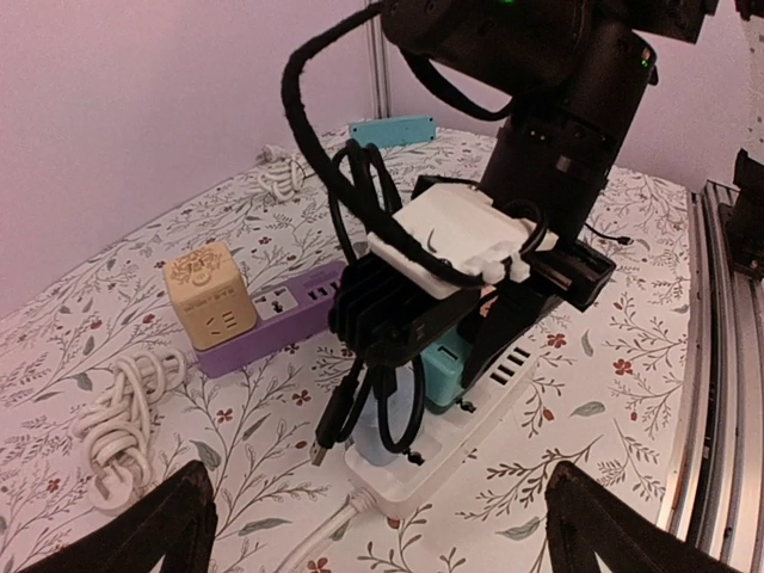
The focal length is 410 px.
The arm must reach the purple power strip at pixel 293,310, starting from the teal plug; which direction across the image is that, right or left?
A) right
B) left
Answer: B)
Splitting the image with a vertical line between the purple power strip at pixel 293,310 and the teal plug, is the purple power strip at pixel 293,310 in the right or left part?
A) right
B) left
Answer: B)
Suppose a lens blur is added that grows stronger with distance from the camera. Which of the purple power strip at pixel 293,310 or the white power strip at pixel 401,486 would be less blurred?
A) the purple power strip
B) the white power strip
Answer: B)
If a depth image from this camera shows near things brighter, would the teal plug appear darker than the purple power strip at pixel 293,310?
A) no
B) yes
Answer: A)
